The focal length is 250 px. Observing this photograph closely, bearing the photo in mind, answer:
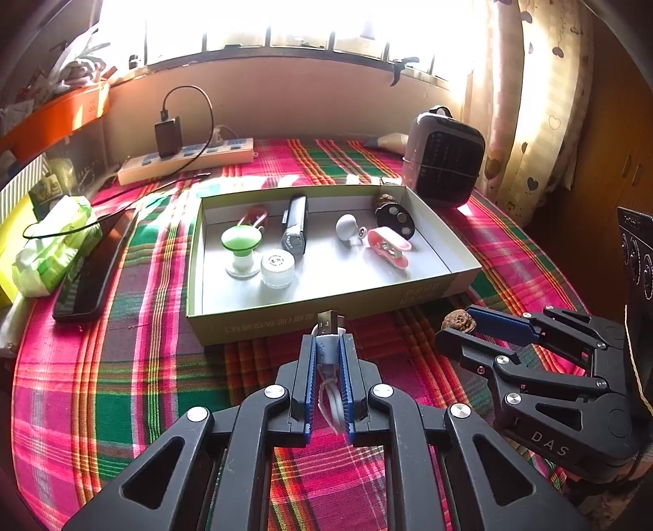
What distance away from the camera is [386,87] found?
0.474 m

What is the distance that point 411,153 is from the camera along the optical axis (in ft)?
0.959

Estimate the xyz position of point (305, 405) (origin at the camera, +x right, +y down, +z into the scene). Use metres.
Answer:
(-0.007, 0.041, 0.073)

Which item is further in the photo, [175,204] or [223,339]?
[175,204]

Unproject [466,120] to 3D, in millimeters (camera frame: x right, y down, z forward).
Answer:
(339, -381, 452)

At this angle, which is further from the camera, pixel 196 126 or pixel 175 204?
pixel 196 126

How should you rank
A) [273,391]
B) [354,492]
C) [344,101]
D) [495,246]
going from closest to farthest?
[273,391] → [354,492] → [495,246] → [344,101]

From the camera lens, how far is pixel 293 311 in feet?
0.509

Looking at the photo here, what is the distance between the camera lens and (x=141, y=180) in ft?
1.064

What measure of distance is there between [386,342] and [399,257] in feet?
0.295

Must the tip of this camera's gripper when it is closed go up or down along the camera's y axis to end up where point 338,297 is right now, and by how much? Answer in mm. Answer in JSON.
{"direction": "up", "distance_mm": 22}

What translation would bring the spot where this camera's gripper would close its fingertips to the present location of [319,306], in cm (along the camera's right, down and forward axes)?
(-0.4, -1.6, 3.0)

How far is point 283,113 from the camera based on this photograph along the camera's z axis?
47.5cm

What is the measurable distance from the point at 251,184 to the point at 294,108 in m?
0.299

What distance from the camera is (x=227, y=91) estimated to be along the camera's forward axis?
1.315 ft

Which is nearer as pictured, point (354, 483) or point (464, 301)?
point (354, 483)

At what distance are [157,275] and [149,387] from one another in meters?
0.109

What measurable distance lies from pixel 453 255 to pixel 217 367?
0.237m

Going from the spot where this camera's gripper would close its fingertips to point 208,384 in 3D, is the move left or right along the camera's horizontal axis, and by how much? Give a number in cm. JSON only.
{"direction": "left", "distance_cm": 7.7}

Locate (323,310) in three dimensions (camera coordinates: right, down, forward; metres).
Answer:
(-0.002, 0.022, 0.164)

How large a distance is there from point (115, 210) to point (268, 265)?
28.2 cm

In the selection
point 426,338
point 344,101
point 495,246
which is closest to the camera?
point 426,338

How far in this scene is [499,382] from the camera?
0.304 feet

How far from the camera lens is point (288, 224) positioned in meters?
0.222

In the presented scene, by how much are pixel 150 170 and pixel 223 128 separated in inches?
6.42

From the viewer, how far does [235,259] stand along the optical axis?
200 millimetres

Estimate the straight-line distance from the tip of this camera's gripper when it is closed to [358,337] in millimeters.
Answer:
57
